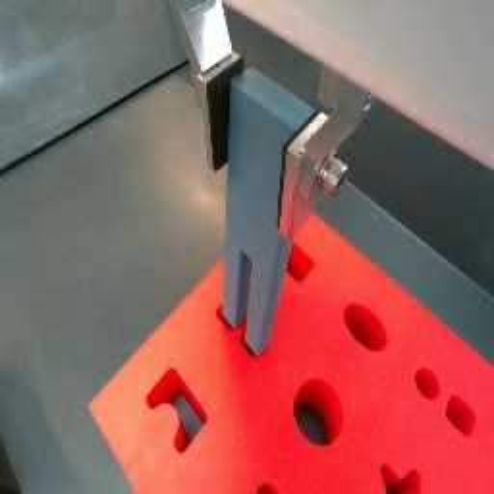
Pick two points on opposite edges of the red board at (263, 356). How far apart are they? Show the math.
Physical size ≈ 26.9 cm
Opposite edges: (134, 356), (477, 356)
Size in pixels = 477 − 134 = 343 px
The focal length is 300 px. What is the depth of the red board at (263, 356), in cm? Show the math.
Depth = focal length × physical size ÷ size in pixels = 300 × 26.9 ÷ 343 = 23.5 cm
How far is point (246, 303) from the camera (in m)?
0.222
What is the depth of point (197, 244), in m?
0.342
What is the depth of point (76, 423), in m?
0.252
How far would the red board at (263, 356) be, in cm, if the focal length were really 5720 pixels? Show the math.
Depth = focal length × physical size ÷ size in pixels = 5720 × 26.9 ÷ 343 = 448.6 cm
